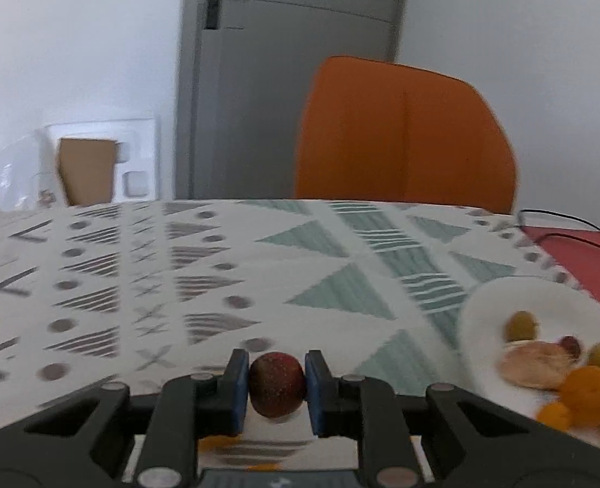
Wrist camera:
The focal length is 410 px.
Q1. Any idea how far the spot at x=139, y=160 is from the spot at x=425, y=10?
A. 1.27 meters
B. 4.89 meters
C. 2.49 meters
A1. A

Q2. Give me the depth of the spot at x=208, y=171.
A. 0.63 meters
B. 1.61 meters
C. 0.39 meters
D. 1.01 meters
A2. B

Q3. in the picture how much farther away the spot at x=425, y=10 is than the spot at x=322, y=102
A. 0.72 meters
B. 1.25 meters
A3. A

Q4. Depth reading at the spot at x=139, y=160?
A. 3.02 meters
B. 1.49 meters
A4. B

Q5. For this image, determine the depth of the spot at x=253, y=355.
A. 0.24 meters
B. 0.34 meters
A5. A

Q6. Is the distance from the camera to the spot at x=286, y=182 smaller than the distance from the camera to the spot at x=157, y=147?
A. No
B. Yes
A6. A

